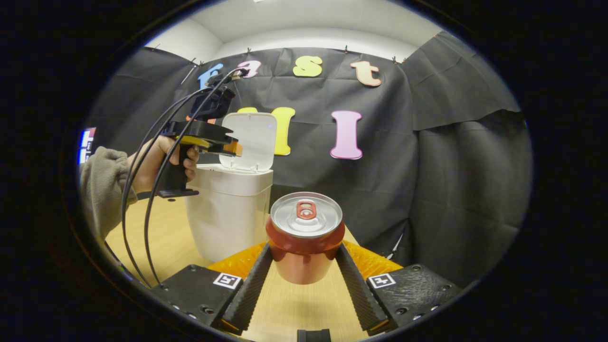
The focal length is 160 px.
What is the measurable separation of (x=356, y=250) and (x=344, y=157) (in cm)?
67.1

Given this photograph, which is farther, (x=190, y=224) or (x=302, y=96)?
(x=302, y=96)

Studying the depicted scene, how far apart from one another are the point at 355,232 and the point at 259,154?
27.85 inches

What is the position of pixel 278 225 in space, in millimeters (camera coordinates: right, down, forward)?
(-20, 41, 103)

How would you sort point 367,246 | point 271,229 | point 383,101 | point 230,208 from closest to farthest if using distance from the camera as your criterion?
1. point 271,229
2. point 230,208
3. point 383,101
4. point 367,246

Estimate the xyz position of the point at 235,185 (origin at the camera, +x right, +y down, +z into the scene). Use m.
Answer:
(-0.132, 0.020, 0.264)

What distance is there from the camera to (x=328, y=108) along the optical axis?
76.7 cm

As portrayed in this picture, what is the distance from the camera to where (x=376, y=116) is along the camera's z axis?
720 mm

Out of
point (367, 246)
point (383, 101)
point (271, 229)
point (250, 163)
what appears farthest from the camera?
point (367, 246)

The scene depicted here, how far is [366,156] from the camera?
2.457ft

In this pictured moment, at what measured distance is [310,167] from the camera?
776mm

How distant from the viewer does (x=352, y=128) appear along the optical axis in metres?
0.734

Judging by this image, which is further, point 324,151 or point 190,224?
point 324,151

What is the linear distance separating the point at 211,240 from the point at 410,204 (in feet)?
3.131

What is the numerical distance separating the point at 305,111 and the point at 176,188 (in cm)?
76.5

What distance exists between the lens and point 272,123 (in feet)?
1.398

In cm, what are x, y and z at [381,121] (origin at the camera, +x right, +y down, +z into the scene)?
(42.2, -34.3, 72.5)

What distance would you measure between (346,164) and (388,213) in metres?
0.416

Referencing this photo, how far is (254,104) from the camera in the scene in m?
0.782

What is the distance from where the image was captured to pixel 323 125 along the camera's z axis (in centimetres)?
76.5

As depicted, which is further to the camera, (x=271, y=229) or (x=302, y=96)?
(x=302, y=96)

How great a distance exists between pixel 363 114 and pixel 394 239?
0.866 m

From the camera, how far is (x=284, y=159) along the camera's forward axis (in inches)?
31.04
